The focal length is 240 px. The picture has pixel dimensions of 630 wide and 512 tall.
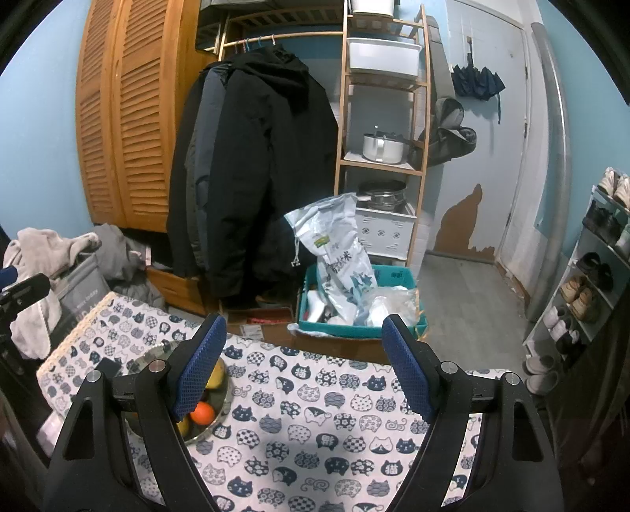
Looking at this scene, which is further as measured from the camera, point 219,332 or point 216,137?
point 216,137

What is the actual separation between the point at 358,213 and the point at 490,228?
1.364 metres

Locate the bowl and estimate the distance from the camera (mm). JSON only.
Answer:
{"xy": [216, 397], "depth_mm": 389}

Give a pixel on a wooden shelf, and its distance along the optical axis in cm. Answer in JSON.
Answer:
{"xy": [382, 166], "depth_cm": 72.4}

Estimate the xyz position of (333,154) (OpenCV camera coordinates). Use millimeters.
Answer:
(104, -363, 822)

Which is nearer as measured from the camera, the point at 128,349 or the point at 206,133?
the point at 128,349

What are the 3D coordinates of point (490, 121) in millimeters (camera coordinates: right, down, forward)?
(1212, -872, 1052)

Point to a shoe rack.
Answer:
(591, 276)

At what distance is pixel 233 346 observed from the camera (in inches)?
19.18

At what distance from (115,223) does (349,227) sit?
1040 millimetres

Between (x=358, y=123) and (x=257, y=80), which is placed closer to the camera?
(x=257, y=80)

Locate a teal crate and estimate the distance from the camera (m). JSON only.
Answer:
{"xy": [398, 276], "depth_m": 0.795}

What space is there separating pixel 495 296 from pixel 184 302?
1.785 metres

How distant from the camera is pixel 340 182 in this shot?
2.732ft

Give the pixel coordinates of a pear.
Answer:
(217, 374)

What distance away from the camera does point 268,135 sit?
0.611m

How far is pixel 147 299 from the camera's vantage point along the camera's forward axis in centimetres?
92.8

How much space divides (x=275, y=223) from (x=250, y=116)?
316mm

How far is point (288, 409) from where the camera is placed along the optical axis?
0.379 meters

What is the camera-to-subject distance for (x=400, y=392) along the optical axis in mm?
401

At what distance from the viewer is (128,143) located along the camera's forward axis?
0.680m

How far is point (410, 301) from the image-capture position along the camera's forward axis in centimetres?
57.5
